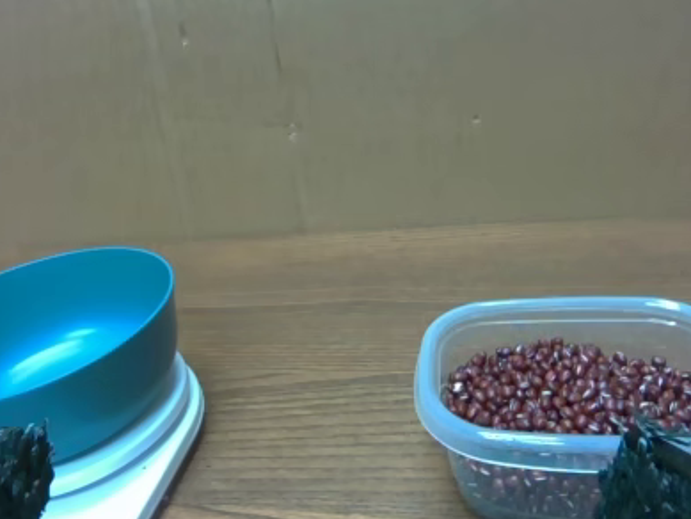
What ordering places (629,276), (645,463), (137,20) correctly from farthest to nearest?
(137,20), (629,276), (645,463)

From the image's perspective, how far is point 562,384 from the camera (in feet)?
0.997

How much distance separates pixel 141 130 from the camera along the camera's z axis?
635 mm

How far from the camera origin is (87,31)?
23.48 inches

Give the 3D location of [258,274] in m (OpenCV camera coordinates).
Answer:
(-0.088, 0.015, 0.579)

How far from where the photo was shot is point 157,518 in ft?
1.058

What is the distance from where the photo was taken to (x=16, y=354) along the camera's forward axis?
1.294 ft

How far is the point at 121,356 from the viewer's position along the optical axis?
29.7 centimetres

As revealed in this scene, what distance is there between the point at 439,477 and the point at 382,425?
0.053 m

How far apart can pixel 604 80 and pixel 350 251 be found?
293mm

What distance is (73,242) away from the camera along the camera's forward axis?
715mm

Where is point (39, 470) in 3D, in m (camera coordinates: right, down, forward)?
(-0.049, 0.034, 0.092)

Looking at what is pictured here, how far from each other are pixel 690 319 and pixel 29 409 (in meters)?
0.341

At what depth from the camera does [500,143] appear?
1.901ft

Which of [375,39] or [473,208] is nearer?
[375,39]

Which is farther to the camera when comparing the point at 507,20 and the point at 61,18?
the point at 61,18

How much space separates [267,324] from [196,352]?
0.209 ft

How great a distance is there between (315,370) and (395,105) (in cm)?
29.2

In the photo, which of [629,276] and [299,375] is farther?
[629,276]

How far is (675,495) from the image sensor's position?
8.0 centimetres

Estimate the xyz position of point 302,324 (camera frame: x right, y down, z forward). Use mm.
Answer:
(-36, 54, 486)

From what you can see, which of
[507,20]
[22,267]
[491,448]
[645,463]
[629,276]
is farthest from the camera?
[507,20]

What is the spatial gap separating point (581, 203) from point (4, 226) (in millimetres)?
690
